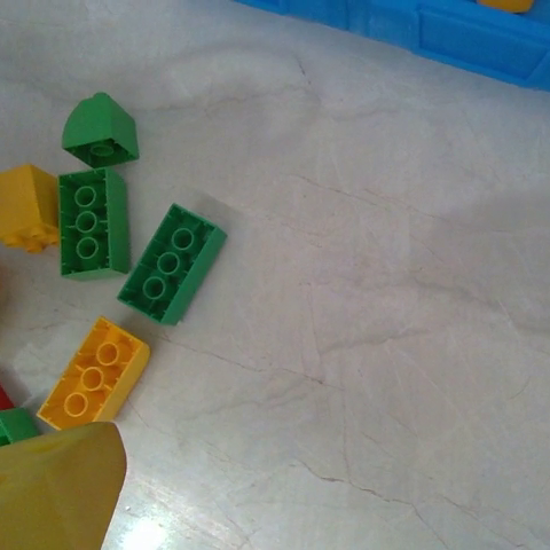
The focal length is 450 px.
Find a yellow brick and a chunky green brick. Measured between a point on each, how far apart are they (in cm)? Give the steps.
Yellow brick: at (21, 195), depth ≈ 25.9 cm
Chunky green brick: at (100, 136), depth ≈ 26.1 cm
Offset across the image ≈ 5.7 cm
Depth offset = 26.1 - 25.9 = 0.2 cm
Total distance = √(offset across the image² + depth offset²) = √(5.7² + 0.2²) = 5.7 cm
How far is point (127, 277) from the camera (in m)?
0.28
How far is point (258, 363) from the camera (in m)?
0.27
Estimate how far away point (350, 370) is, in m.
0.26
